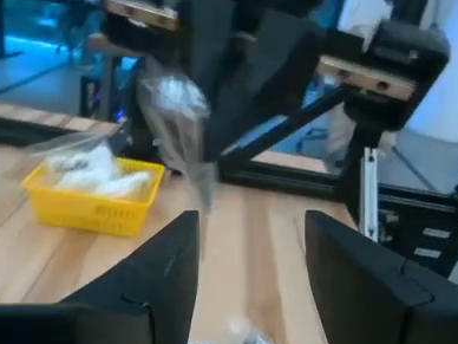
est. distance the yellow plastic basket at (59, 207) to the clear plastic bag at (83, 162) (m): 0.06
